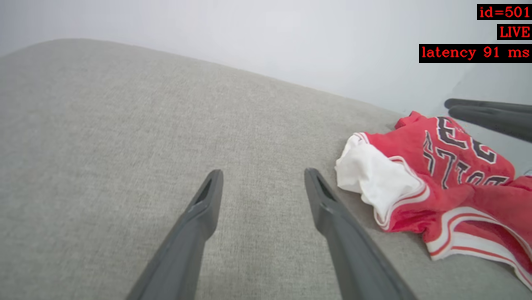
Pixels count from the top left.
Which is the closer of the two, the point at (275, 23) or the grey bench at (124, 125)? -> the grey bench at (124, 125)
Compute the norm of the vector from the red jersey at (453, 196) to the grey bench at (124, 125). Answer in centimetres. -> about 35.0 centimetres
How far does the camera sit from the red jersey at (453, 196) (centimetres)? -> about 21.3 centimetres
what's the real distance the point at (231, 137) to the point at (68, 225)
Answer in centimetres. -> about 14.7 centimetres
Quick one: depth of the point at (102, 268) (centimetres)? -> about 12.2 centimetres
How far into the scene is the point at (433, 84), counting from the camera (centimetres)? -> about 63.0 centimetres
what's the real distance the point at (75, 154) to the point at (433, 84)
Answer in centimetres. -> about 85.6 centimetres
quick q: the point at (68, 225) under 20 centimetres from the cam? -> yes
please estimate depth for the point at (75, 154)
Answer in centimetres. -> about 16.5 centimetres
